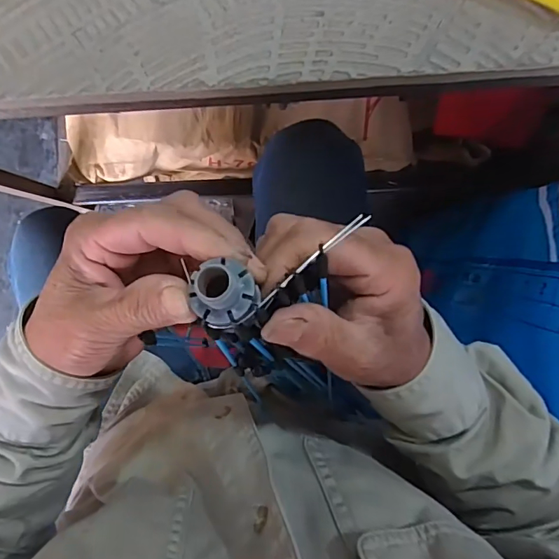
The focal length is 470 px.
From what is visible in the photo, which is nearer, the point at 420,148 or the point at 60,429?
the point at 60,429

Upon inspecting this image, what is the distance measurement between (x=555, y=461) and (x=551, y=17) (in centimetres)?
24.8

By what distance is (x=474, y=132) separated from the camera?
68.9cm

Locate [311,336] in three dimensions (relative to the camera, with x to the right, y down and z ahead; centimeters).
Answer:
(1.1, 2.2, 18.8)

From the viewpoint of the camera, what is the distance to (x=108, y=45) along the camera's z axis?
0.26 metres

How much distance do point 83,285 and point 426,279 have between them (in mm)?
824

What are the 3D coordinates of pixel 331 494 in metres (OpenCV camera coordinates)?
(0.025, 0.111, 0.254)

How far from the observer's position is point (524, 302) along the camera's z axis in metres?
0.60

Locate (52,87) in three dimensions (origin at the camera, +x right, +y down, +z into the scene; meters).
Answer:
(-0.137, -0.115, 0.261)

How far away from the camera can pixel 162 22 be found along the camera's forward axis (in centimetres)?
26.5

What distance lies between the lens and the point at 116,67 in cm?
26.4

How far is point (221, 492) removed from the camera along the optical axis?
26.6cm

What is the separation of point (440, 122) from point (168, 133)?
1.448ft

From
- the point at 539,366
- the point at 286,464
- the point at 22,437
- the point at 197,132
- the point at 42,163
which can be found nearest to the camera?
the point at 22,437

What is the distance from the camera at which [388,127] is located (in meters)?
0.85

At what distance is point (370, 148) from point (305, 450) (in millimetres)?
692

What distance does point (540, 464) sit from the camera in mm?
271

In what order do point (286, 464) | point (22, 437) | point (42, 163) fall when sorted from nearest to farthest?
point (22, 437)
point (286, 464)
point (42, 163)

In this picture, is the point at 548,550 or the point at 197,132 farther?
the point at 197,132

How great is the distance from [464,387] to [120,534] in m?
0.20

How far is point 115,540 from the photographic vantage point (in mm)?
224

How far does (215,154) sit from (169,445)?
63.8 cm

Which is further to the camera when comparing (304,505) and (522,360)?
(522,360)
